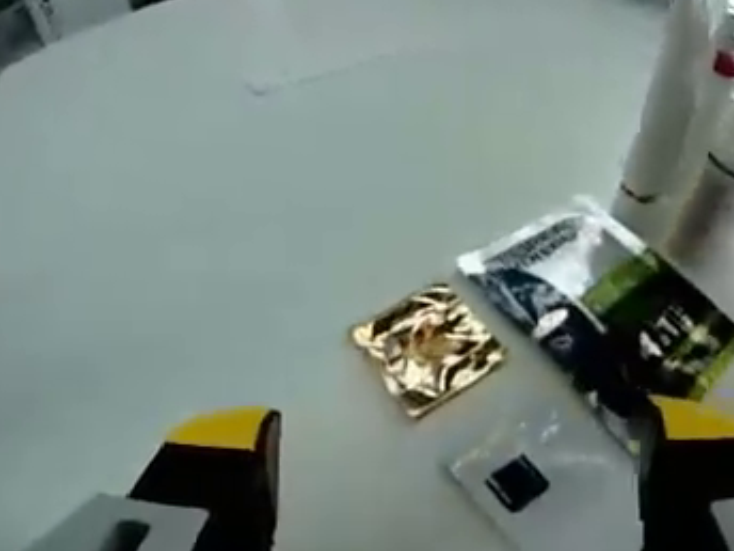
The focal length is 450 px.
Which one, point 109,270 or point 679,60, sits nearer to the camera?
point 679,60

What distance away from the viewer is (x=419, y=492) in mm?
192

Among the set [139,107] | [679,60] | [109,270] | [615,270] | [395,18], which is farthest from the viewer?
[395,18]

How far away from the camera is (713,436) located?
7.6cm

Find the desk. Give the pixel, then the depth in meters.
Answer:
(139, 223), 0.324 meters

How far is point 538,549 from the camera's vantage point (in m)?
0.166

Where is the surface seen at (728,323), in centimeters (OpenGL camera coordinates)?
(22.2, -4.1, -21.6)

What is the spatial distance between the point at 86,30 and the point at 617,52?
101.0 cm

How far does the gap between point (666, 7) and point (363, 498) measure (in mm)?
1014

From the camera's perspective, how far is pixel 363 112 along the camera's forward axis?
1.316 feet

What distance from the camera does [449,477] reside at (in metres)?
0.195

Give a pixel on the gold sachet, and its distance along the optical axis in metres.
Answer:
(427, 344), 0.241 metres

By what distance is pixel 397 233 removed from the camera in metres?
0.297

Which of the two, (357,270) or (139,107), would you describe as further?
(139,107)

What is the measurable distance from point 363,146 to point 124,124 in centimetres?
28.0

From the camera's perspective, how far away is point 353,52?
497mm

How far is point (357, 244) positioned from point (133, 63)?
1.685ft

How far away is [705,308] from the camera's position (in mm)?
226

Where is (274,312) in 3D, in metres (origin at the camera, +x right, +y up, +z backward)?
(-0.055, -0.023, -0.264)
